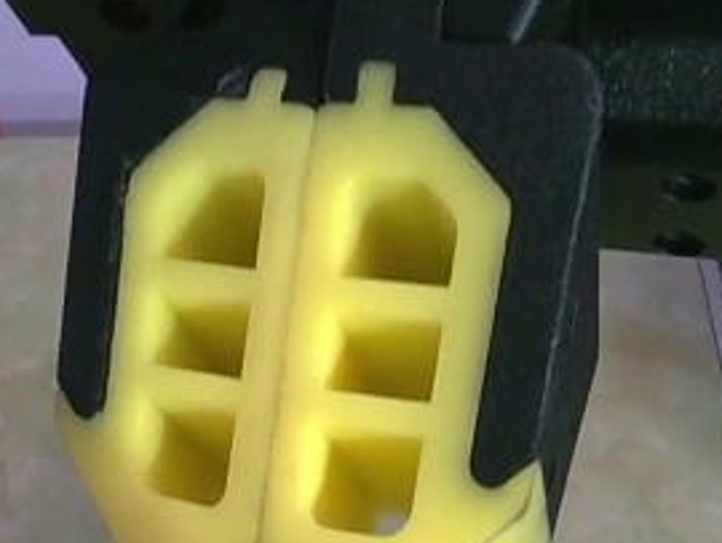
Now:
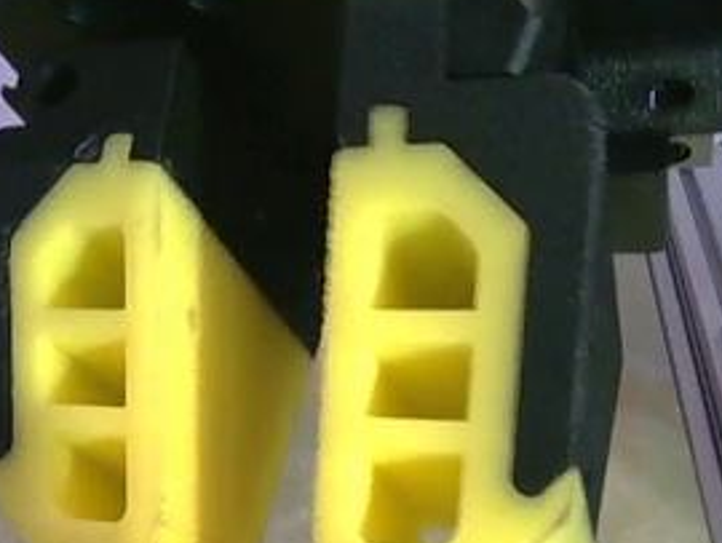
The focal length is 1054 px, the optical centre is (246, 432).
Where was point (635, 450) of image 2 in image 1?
[669, 406]
